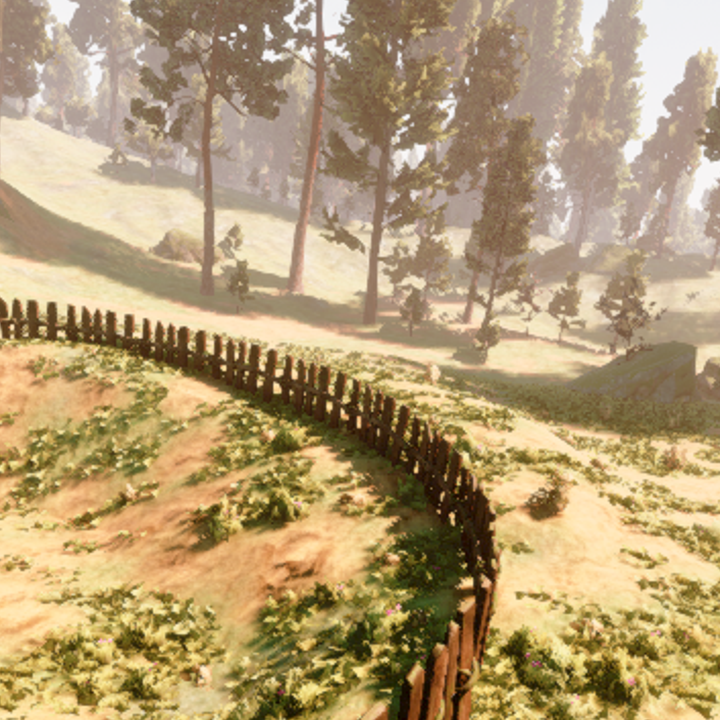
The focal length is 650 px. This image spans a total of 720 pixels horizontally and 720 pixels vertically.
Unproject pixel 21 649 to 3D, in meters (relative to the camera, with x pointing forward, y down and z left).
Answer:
(8.89, 4.04, 4.67)

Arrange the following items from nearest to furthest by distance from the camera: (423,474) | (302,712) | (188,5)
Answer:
(302,712) < (423,474) < (188,5)

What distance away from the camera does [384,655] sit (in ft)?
25.3

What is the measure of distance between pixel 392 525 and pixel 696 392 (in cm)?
3110

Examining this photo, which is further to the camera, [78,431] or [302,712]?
[78,431]

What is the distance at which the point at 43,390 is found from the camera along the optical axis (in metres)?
17.3

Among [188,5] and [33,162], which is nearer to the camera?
[188,5]

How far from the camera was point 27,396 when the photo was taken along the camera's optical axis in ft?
56.4

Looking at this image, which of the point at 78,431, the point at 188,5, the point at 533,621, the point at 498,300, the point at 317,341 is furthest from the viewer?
the point at 498,300

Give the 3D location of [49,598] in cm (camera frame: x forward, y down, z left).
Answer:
(1039, 386, 494)

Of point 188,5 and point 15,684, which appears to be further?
point 188,5

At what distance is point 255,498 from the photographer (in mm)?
12646

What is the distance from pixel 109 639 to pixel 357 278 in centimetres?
7178

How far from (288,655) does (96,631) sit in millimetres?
3131

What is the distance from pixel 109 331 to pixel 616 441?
16754 millimetres

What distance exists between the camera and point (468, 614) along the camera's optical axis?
568 cm

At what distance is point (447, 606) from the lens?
8412 millimetres

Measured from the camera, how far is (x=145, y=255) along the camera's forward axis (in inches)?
2440

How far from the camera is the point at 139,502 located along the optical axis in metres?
13.9

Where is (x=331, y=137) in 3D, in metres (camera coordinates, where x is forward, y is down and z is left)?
(50.10, -15.18, 1.75)

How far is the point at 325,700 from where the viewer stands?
22.8ft

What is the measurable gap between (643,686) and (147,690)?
623 centimetres

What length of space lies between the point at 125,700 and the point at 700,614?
7916mm
